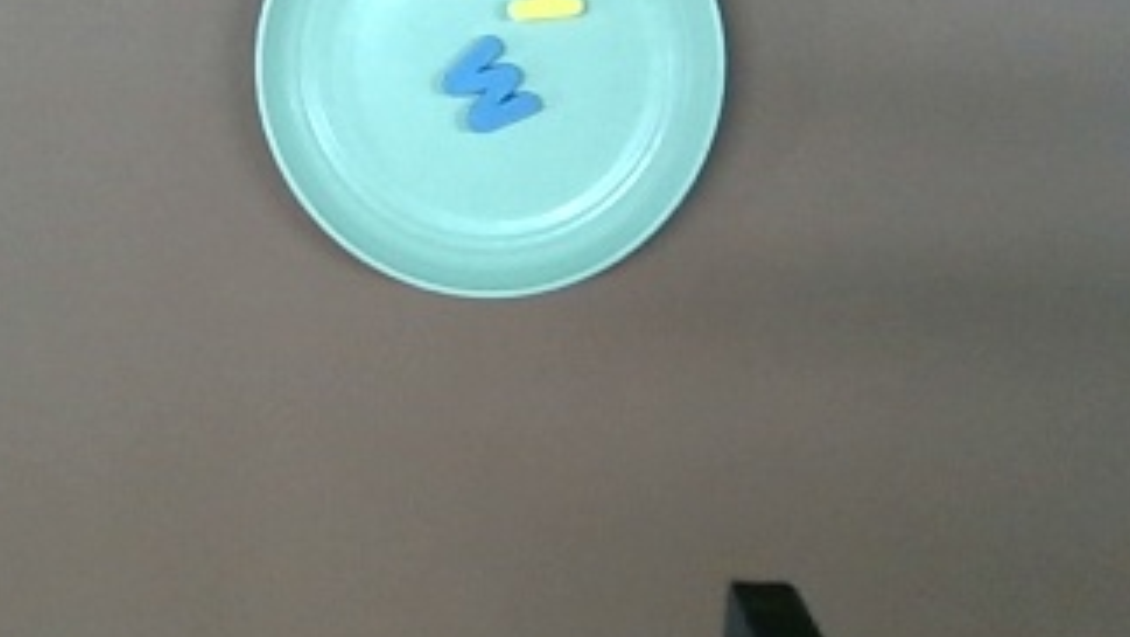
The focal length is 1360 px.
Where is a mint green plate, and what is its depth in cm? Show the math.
Pixel: (467, 194)
Opposite edges: (257, 64), (722, 64)
Size in pixels = 722 - 257 = 465 px
Actual size ~ 19.9 cm
Distance from the camera = focal length * actual size / size in pixels = 1360 * 19.9 / 465 = 58.2 cm
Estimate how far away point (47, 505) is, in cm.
65.9
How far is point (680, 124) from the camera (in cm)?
58.2
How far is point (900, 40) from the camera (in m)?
0.586
